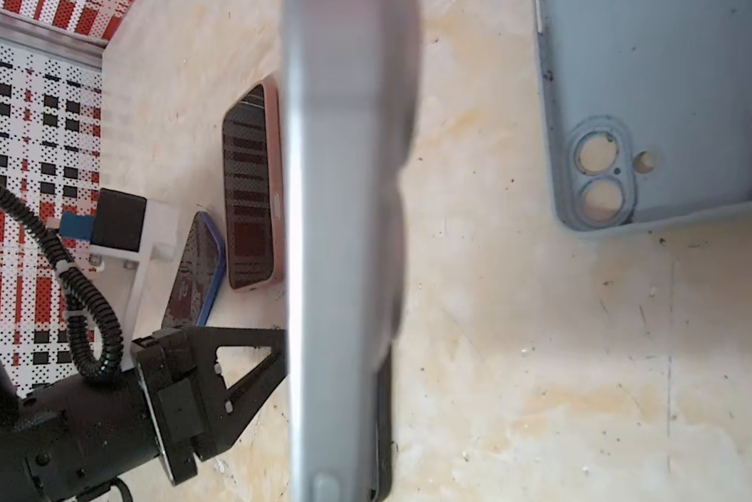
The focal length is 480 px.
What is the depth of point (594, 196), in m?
0.189
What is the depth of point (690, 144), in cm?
16.5
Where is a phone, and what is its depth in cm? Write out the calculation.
Position in the image: (251, 127)
Endpoints: (250, 90), (257, 286)
Size in the image = sqrt((257 - 250)^2 + (286 - 90)^2) = 196 px
Real size ≈ 14.8 cm
Distance from the camera = focal length * real size / size in the image = 480 * 14.8 / 196 = 36.2 cm
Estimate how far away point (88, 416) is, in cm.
23.9
